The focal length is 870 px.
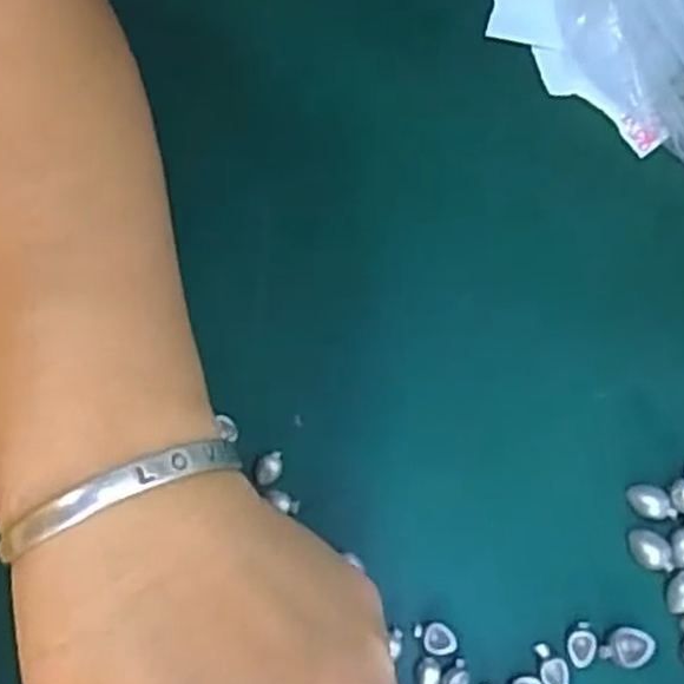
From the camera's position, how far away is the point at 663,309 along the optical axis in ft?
0.979

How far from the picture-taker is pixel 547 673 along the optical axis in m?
0.254

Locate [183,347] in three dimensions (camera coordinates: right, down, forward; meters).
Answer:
(-0.040, 0.000, 0.223)

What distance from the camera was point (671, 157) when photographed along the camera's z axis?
0.309 m

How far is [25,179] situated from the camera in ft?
0.723

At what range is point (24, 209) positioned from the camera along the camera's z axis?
21.9 centimetres

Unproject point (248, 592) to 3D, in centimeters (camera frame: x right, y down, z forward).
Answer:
(-2.0, 5.2, 19.5)

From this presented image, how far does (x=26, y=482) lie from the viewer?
0.199 meters

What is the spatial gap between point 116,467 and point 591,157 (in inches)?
8.09

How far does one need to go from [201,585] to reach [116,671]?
22 millimetres

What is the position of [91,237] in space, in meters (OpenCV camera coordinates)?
(-0.064, -0.028, 0.221)

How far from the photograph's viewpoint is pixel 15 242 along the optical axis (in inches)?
8.54

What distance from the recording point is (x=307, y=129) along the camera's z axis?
0.322 m

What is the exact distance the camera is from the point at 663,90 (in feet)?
1.030
